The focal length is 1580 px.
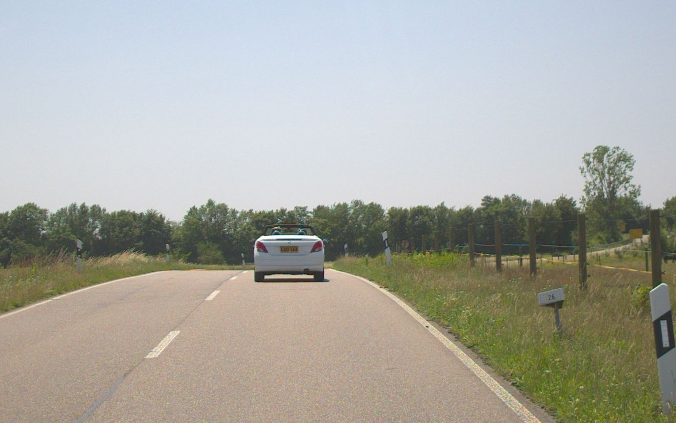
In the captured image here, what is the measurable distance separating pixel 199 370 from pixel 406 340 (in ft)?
12.6

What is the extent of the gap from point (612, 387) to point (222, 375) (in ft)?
13.4

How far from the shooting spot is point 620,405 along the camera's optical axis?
10.2 meters

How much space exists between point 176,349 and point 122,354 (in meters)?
0.85

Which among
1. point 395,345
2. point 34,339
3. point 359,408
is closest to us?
point 359,408

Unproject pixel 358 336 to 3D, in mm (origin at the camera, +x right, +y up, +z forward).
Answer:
(240, -1436, 18215)

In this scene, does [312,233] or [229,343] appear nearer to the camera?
[229,343]

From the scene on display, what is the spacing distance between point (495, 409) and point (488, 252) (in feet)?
91.5

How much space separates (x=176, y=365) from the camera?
14.9 m

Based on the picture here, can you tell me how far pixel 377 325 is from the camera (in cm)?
1986

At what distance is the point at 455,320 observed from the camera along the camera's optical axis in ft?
68.1

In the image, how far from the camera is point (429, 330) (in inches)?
754

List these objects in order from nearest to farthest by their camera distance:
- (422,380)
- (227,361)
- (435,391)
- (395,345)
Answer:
(435,391) < (422,380) < (227,361) < (395,345)

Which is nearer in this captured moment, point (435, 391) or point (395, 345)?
point (435, 391)

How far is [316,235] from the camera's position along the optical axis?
36.6 m

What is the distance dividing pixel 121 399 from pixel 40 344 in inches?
223

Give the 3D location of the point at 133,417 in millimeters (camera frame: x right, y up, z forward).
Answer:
(-1463, -1460, 11220)

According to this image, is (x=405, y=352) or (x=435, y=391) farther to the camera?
(x=405, y=352)

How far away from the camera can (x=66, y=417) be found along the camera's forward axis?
11.3 meters

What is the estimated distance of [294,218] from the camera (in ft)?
126

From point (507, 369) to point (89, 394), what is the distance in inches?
157

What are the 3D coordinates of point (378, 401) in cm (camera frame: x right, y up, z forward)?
(31, -145, 1213)

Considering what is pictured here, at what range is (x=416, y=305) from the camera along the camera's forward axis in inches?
959
